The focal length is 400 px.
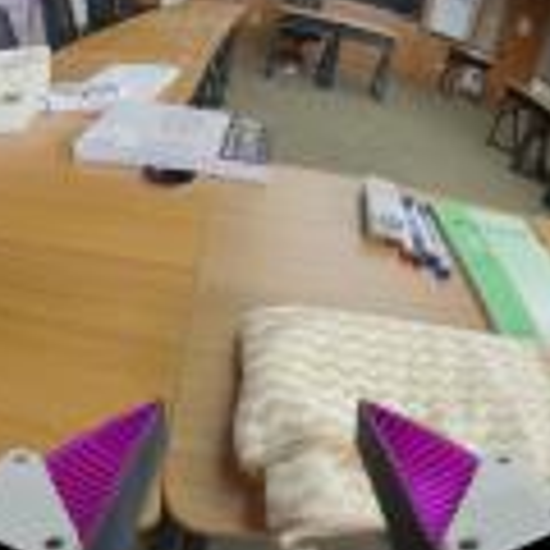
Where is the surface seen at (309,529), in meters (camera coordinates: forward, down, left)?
(0.196, 0.146, -0.020)

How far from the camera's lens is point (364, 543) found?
0.869 meters

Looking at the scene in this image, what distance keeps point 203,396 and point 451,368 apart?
20.7 cm

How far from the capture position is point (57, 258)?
363mm

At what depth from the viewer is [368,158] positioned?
2.577 metres

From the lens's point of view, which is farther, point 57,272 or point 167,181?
point 167,181

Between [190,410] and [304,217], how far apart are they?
0.954 ft

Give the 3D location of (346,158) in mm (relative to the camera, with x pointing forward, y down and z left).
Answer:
(2490, -750, -462)

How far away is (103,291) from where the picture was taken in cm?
34.6

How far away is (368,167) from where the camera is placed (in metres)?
2.460

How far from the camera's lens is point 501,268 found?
48.1 cm

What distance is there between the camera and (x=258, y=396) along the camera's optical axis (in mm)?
248

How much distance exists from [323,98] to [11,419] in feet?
12.179

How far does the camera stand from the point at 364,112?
3382 mm

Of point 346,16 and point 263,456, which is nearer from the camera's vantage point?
point 263,456

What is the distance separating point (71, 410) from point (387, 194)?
0.459 metres

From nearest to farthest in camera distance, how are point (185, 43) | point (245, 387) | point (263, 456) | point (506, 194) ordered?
point (263, 456) < point (245, 387) < point (185, 43) < point (506, 194)

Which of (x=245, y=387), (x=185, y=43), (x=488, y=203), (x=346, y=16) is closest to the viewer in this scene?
(x=245, y=387)

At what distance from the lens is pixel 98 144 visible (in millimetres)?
503

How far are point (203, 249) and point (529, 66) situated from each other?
7.214 meters

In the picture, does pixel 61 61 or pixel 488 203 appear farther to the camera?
pixel 488 203

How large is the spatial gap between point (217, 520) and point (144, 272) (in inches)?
9.42

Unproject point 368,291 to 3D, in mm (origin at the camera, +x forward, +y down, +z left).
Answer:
(413, 17, -98)
